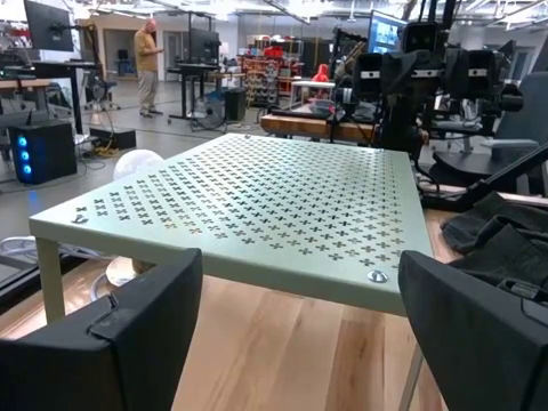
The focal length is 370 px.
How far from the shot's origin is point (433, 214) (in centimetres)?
75.2

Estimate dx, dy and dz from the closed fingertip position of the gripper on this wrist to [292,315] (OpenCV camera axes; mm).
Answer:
(13, 103, 301)

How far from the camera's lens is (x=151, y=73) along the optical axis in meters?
4.41

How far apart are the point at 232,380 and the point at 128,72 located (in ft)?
16.56

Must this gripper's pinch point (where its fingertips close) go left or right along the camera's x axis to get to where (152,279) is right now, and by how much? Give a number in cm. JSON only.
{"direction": "left", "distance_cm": 3.6}

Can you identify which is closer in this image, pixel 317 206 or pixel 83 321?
pixel 83 321

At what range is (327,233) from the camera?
9.00 inches

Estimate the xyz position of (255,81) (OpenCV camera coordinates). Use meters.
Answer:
(-0.242, -1.567, 4.688)

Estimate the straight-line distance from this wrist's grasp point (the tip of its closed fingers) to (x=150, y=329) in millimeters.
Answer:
51

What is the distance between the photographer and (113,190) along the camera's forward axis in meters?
0.27

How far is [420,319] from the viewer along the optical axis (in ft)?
0.30

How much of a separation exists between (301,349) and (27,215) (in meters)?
2.58

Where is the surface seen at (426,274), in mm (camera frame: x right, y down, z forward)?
(37, 17, 90)

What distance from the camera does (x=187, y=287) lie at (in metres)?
0.09

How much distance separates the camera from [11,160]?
330.4 cm

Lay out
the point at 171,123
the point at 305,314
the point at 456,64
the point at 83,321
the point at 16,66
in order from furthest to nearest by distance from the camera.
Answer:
1. the point at 171,123
2. the point at 16,66
3. the point at 456,64
4. the point at 305,314
5. the point at 83,321

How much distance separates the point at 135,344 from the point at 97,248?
169mm

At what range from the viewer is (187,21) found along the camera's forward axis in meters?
4.49

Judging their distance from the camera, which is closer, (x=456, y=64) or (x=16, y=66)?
(x=456, y=64)

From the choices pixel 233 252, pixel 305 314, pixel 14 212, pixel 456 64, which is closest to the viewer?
pixel 233 252

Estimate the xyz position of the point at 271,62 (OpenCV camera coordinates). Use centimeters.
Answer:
(-3.8, -177.3, 458.7)

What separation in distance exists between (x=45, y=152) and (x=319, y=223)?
3.46 m

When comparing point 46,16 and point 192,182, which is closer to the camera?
point 192,182

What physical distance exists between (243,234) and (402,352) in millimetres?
242

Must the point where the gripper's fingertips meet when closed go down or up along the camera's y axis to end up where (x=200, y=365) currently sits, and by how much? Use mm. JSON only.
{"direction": "down", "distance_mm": 128}

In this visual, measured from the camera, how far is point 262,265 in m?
0.19
